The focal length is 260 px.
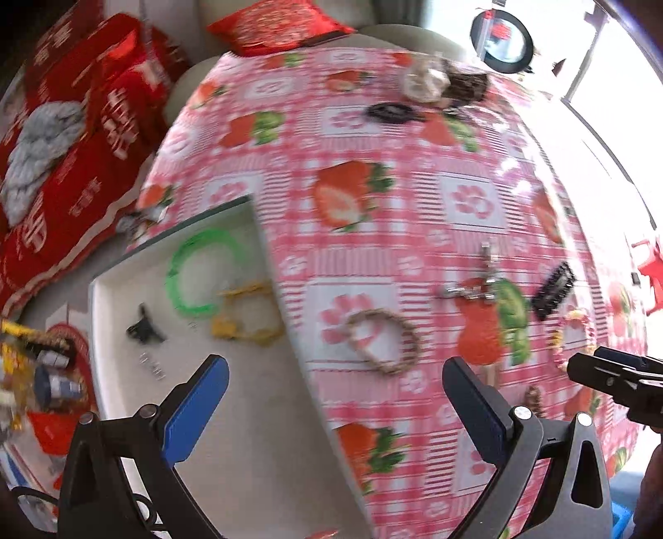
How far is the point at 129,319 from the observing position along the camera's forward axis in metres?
0.198

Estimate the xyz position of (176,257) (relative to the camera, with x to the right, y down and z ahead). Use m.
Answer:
(-0.147, -0.024, 0.205)

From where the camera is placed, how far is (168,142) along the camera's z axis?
0.269 meters

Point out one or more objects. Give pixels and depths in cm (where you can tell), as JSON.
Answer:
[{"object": "strawberry-print tablecloth", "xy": [373, 145], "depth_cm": 25.3}, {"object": "black clip", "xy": [143, 328], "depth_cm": 17.7}, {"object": "green bangle", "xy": [199, 270]}, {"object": "tan bracelet", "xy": [385, 340]}, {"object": "red-covered sofa", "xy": [86, 166]}, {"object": "white tray", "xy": [249, 456], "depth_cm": 15.8}]

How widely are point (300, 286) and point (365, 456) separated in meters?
0.146

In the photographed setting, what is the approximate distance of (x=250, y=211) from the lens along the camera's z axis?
0.208 m

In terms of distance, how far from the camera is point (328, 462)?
0.514 ft

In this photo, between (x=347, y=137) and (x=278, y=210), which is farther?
(x=347, y=137)

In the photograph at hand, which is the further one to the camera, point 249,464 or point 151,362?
point 151,362

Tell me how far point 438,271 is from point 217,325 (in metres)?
0.188

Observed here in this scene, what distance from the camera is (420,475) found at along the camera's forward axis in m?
0.153

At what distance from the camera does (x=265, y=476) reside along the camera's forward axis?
0.501 feet

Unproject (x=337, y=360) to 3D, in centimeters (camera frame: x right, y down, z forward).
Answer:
(0.2, 5.7, 18.6)

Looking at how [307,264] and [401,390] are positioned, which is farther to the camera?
[307,264]

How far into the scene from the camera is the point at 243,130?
0.276 meters

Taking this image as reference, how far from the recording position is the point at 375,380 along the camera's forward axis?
18.0cm

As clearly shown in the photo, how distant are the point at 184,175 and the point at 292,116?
158mm

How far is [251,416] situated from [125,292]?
0.190 meters
